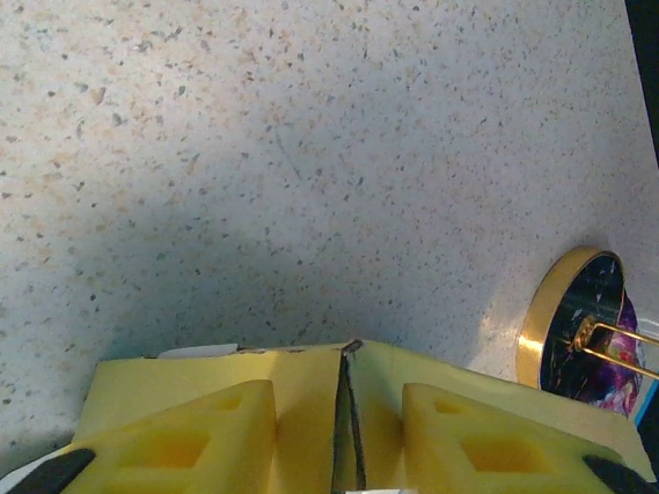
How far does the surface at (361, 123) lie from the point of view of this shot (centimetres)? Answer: About 22.3 cm.
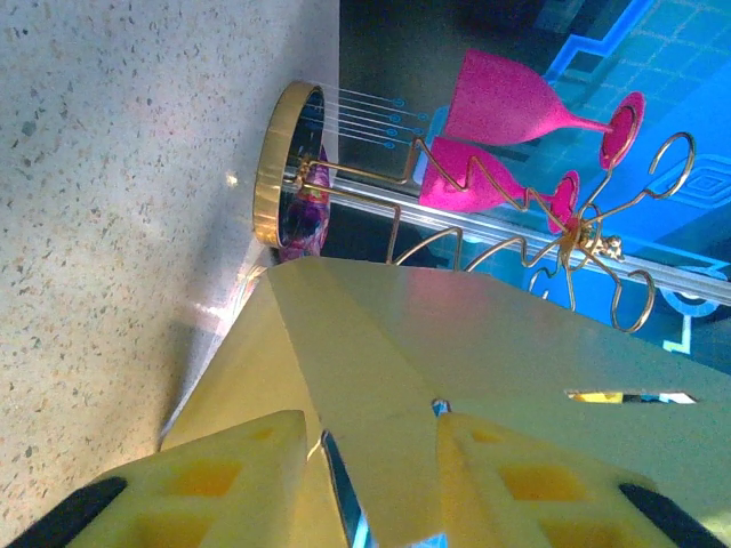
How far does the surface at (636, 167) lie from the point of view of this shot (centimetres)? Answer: About 62.9 cm.
